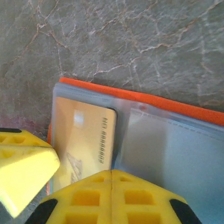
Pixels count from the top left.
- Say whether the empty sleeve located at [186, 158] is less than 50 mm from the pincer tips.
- Yep.
